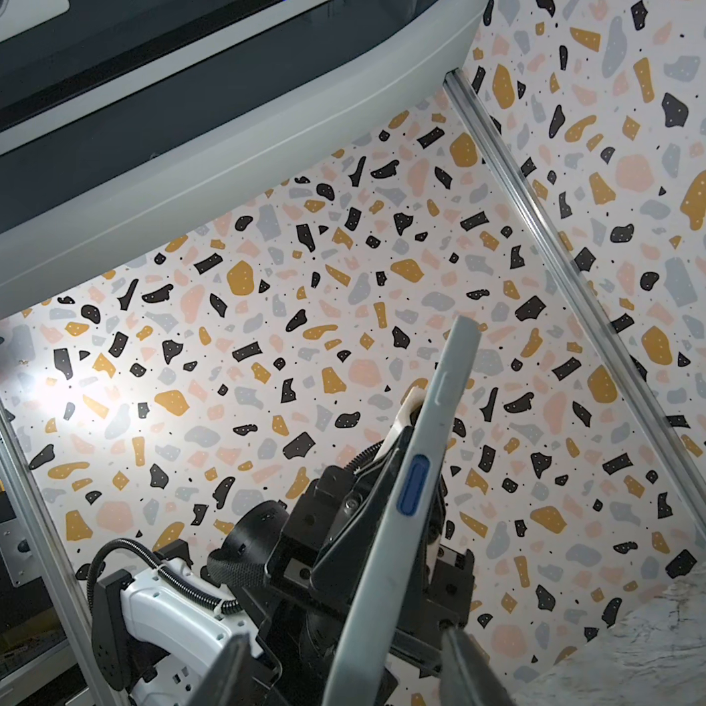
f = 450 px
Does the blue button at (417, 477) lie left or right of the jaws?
right
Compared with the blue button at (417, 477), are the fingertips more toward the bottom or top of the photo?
bottom
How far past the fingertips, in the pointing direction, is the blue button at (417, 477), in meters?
0.042 meters
